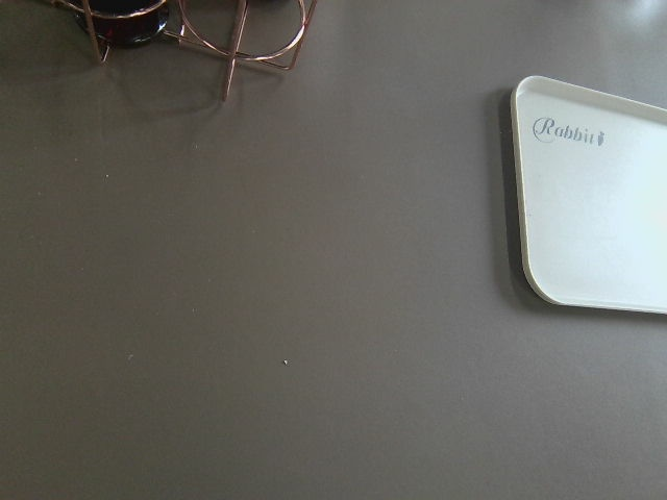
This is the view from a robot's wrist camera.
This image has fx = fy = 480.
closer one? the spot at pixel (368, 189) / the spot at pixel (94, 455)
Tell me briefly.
Going with the spot at pixel (94, 455).
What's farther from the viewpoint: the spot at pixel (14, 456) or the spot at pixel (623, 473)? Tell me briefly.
The spot at pixel (623, 473), by depth.
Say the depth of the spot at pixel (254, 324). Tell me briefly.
About 338 mm.
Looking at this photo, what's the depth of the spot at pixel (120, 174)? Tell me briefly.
I'd estimate 335 mm.
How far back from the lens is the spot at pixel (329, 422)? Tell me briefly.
Somewhere near 337 mm.
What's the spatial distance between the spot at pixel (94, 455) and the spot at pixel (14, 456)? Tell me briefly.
Looks like 43 mm.
